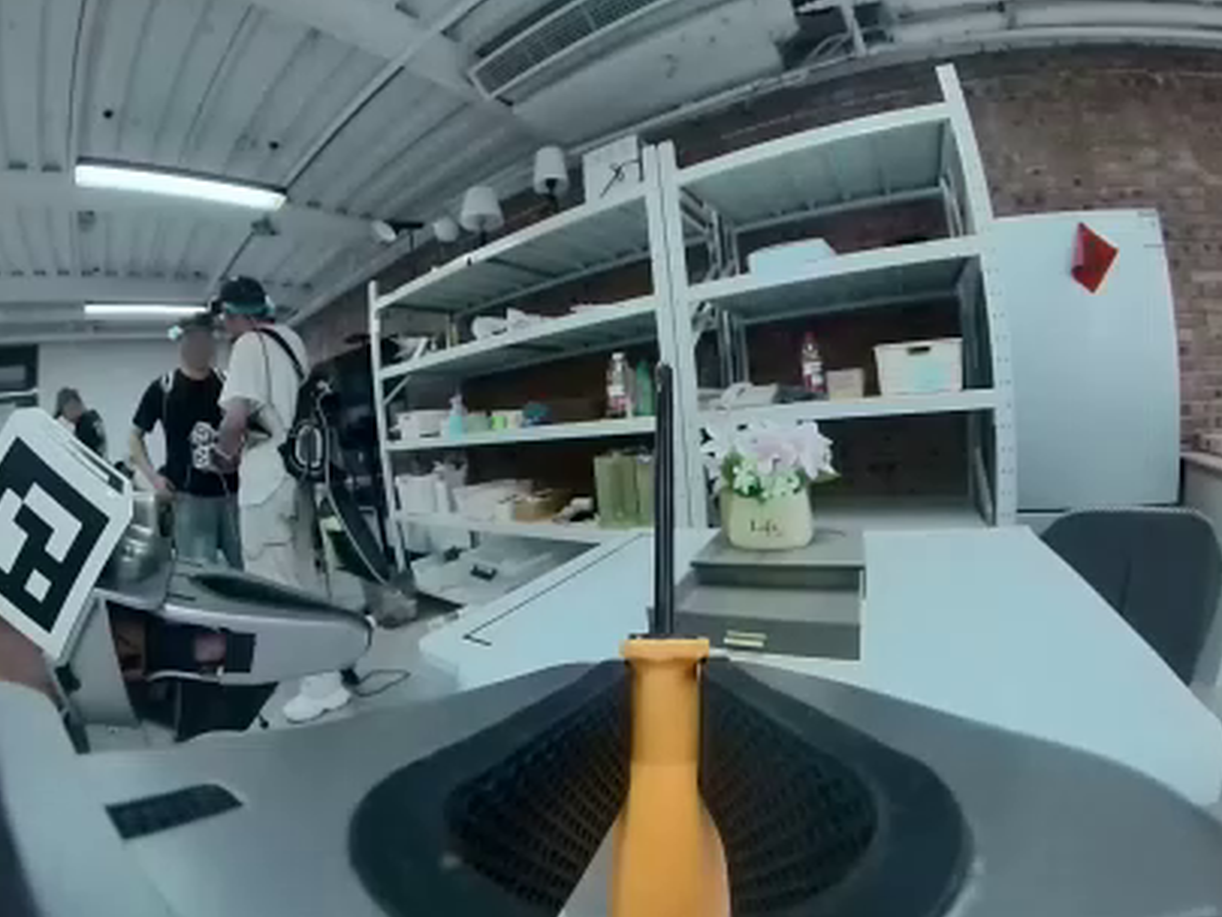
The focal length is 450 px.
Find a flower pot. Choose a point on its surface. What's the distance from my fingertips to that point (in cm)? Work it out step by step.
Where the fingertips would meet: pixel (637, 653), depth ≈ 10.7 cm
Flower pot: pixel (752, 523), depth ≈ 64.1 cm
Ahead = object depth - fingertip depth = 64.1 - 10.7 = 53.4 cm
Right of the fingertips ≈ 13.2 cm
Down from the fingertips ≈ 6.9 cm
Straight-line distance = sqrt(ahead^2 + right^2 + down^2) = sqrt(53.4^2 + 13.2^2 + 6.9^2) = 55.4 cm
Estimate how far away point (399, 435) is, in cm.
255.2
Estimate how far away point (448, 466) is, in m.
2.390
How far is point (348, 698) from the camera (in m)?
1.460
